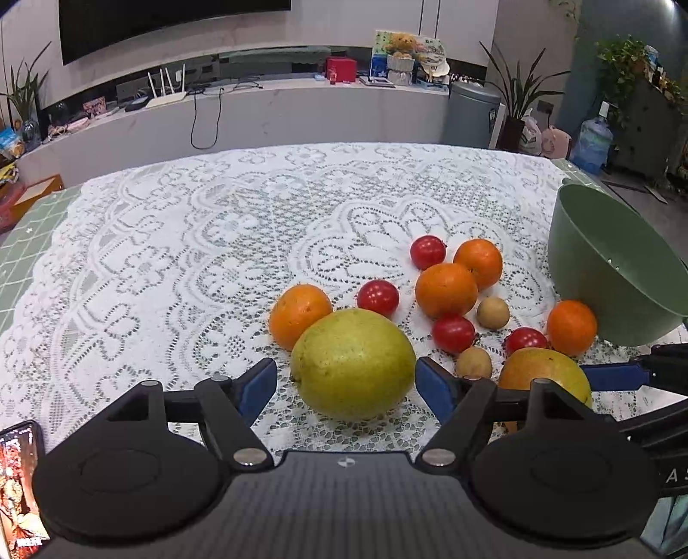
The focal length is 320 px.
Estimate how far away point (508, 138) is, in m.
1.640
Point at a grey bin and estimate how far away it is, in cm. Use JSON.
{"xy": [474, 105], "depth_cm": 121.5}
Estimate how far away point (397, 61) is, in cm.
132.8
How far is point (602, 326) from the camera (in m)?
0.209
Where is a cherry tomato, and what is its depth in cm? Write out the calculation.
Position in the image: (378, 296)
Endpoints: (359, 289), (398, 303)
Apparent span = sqrt((398 - 359)^2 + (303 - 289)^2) = 41 px
Real span: about 3.0 cm
Depth = focal length * real span / apparent span = 320 * 3.0 / 41 = 23.4 cm
